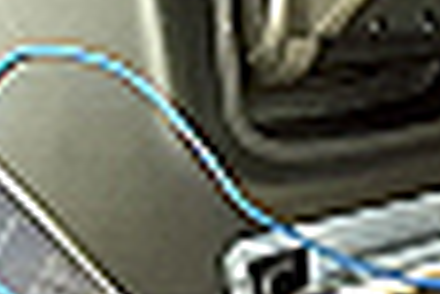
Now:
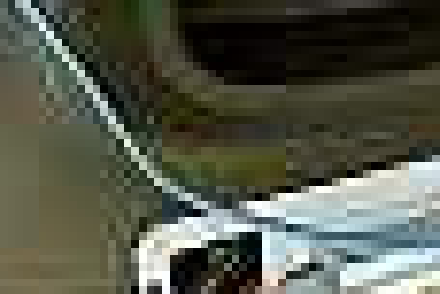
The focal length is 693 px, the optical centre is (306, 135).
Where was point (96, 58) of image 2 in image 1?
[199, 136]
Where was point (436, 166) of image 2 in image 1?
[422, 203]
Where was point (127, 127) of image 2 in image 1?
[218, 176]
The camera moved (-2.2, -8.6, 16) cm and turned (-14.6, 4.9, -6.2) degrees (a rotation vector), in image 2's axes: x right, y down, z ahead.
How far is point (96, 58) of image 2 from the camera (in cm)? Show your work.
In image 1: (199, 136)
Lens distortion: small
Corrected for the turn = (199, 136) rotated by (14.6, -4.9, 6.2) degrees = (143, -62)
Disparity in y = -62 - 58 = -120 px
Pixels from centre = -62 - 135 = -197 px
Depth = (focal length * move down - pixels from centre * move ahead) / disparity = (693 * (-8.6) - (-197) * 16) / (-120) = (-5959.8 - (-3152)) / (-120) = -2807.8 / (-120) = 23.4 cm
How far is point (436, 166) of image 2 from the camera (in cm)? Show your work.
In image 1: (422, 203)
Lens distortion: small
Corrected for the turn = (422, 203) rotated by (14.6, -4.9, 6.2) degrees = (364, 35)
Disparity in y = 35 - 166 = -131 px
Pixels from centre = 35 - 135 = -100 px
Depth = (focal length * move down - pixels from centre * move ahead) / disparity = (693 * (-8.6) - (-100) * 16) / (-131) = (-5959.8 - (-1600)) / (-131) = -4359.8 / (-131) = 33.3 cm
